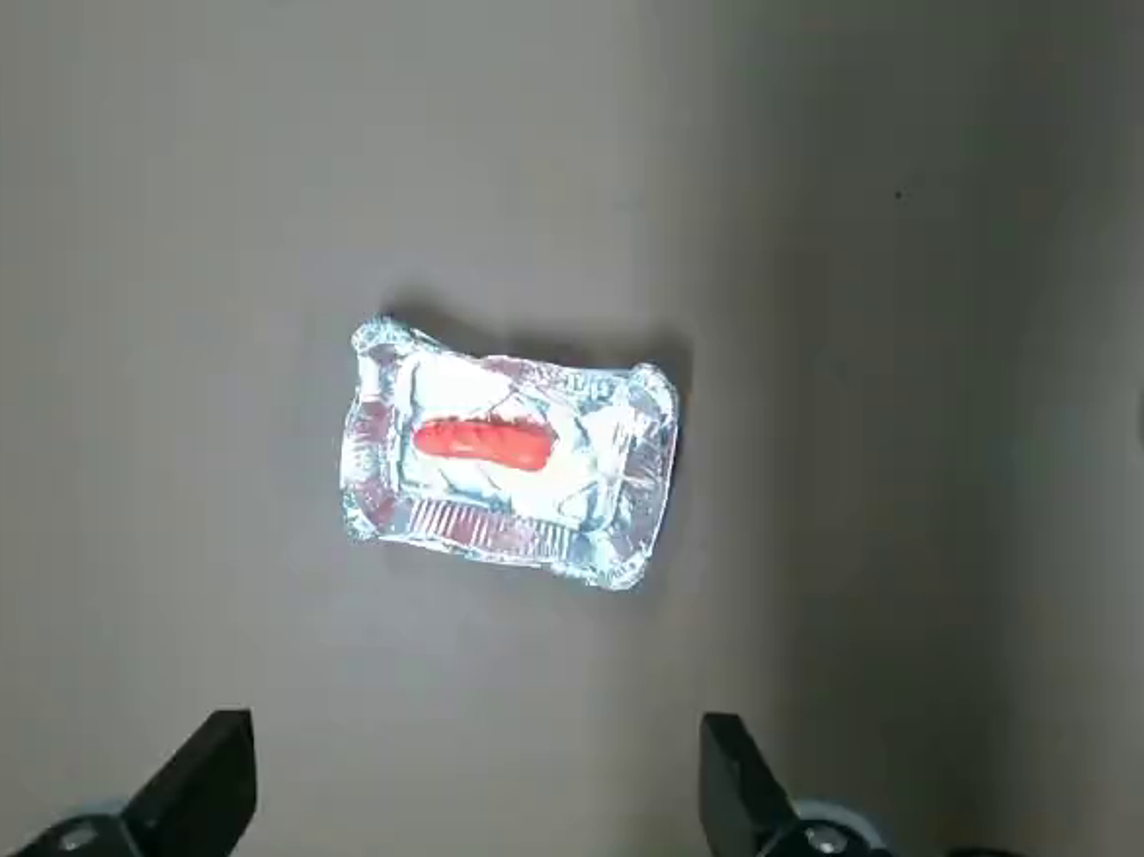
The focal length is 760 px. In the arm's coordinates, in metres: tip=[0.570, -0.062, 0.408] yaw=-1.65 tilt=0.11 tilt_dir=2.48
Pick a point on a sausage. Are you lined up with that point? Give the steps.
Sausage: pixel (485, 444)
Going straight down, the gripper lands at: (554, 431)
Error right in the image ~ -0.047 m
Error up in the image ~ -0.009 m
Image right, in the arm's axes = (cos(yaw), sin(yaw)) = (cos(-1.65), sin(-1.65)) = (-0.079, -0.997)
Image up, in the arm's axes = (-sin(yaw), cos(yaw)) = (0.997, -0.079)
Move = error right * image right + error up * image up = -0.047 * (-0.079, -0.997) + (-0.009) * (0.997, -0.079) = (-0.005, 0.048) m
Target = tip + move = (0.570, -0.062) + (-0.005, 0.048) = (0.565, -0.014) m
Distance to move = sqrt((-0.005)**2 + 0.048**2) = 0.048 m
Lined up (within 0.02 m)? 0.048 >= 0.02, so no
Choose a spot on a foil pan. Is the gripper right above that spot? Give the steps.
Foil pan: pixel (375, 481)
Going straight down, the gripper lands at: (554, 431)
Error right in the image ~ -0.123 m
Error up in the image ~ -0.033 m
Image right, in the arm's axes = (cos(yaw), sin(yaw)) = (cos(-1.65), sin(-1.65)) = (-0.079, -0.997)
Image up, in the arm's axes = (-sin(yaw), cos(yaw)) = (0.997, -0.079)
Move = error right * image right + error up * image up = -0.123 * (-0.079, -0.997) + (-0.033) * (0.997, -0.079) = (-0.023, 0.125) m
Target = tip + move = (0.570, -0.062) + (-0.023, 0.125) = (0.547, 0.063) m
Distance to move = sqrt((-0.023)**2 + 0.125**2) = 0.127 m
Lined up (within 0.02 m)? 0.127 >= 0.02, so no
